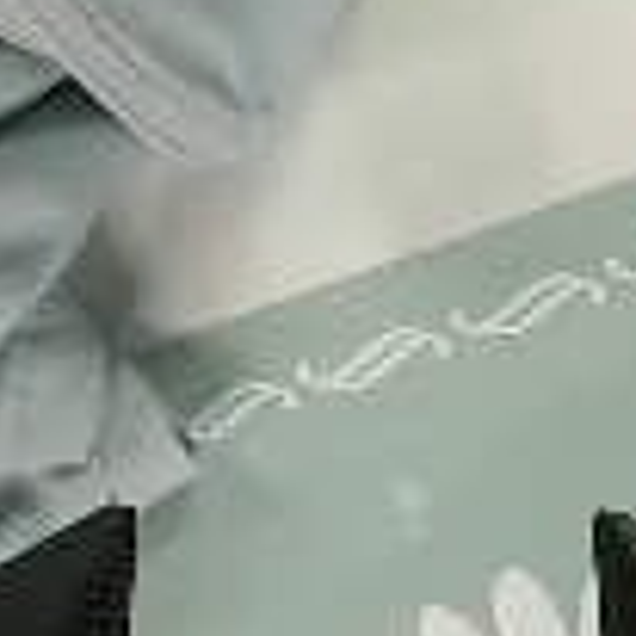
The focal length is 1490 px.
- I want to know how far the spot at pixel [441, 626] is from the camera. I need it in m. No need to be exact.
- approximately 0.32 meters
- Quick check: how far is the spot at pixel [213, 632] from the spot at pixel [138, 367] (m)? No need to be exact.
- approximately 0.06 meters
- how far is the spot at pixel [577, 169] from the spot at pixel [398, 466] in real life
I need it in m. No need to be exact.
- approximately 0.07 meters
